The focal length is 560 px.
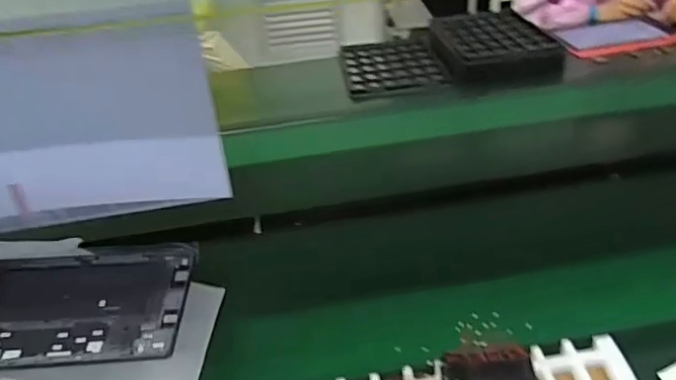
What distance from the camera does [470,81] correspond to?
1206 millimetres

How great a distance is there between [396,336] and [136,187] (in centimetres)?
39.9

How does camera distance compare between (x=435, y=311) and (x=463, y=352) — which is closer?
(x=463, y=352)

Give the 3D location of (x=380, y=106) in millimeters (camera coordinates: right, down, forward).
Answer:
(93, -175, 1213)

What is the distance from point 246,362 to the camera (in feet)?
2.43

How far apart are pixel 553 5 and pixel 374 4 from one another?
1.23 m

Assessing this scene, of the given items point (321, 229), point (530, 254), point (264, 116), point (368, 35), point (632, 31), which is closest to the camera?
point (530, 254)

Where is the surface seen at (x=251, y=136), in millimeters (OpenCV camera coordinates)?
(-171, -104, 1160)

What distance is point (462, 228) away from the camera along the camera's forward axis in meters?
0.77

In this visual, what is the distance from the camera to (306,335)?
30.37 inches

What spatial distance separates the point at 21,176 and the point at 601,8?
138.0 cm

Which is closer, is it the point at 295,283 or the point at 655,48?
the point at 295,283

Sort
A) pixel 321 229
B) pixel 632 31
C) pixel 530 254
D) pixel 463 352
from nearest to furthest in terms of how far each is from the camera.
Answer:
pixel 463 352, pixel 530 254, pixel 321 229, pixel 632 31

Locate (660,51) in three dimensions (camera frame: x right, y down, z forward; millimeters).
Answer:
(711, -301, 1228)

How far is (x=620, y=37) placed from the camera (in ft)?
4.62

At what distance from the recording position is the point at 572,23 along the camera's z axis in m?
1.48

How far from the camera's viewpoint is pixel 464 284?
76.1cm

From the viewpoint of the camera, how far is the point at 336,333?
77.7 cm

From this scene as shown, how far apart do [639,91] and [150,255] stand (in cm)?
112.8

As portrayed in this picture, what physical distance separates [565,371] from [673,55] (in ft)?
3.17

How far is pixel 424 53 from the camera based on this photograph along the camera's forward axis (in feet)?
4.44

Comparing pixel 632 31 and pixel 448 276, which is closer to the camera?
pixel 448 276

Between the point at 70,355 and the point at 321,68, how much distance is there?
0.92 m
